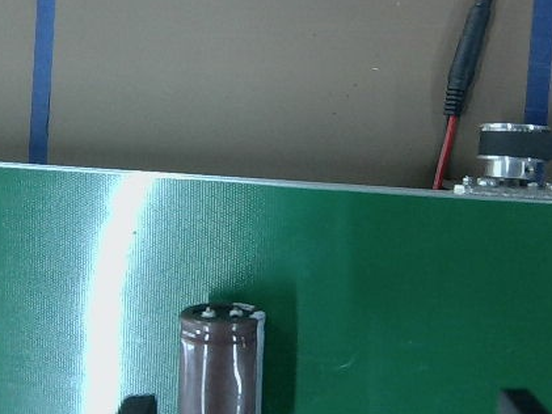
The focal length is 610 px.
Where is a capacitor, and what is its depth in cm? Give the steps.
Pixel: (220, 336)
Endpoints: (178, 386), (260, 387)
Span in pixels = √((260 - 178)² + (387 - 386)²) = 82 px
True span ≈ 2.8 cm
Depth = focal length · true span / span in pixels = 610 · 2.8 / 82 = 20.8 cm
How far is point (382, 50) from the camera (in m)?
0.280
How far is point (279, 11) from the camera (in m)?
0.287
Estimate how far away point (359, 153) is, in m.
0.282
